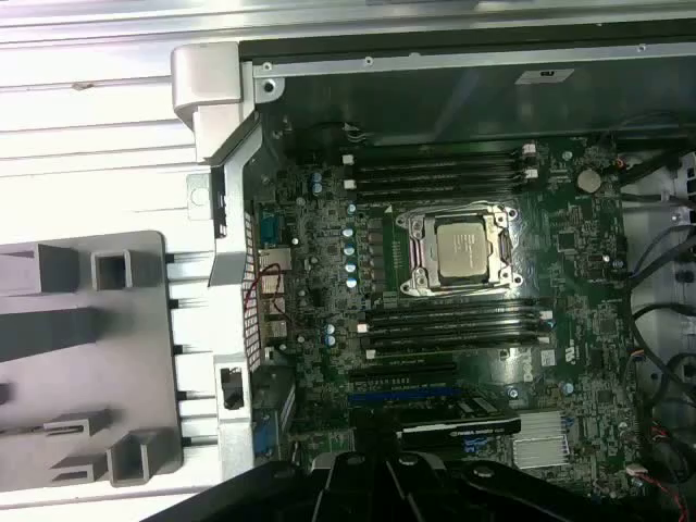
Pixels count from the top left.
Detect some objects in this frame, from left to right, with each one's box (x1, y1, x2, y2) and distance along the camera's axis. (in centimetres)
- gray plastic tray: [0, 232, 183, 490], 36.1 cm
- green computer motherboard: [253, 137, 638, 497], 35.6 cm
- silver CPU processor: [396, 202, 523, 297], 35.3 cm
- silver heatsink: [513, 411, 569, 470], 34.7 cm
- black cable: [621, 192, 696, 211], 37.0 cm
- black cable: [629, 236, 696, 290], 34.0 cm
- black cable: [633, 302, 696, 321], 35.8 cm

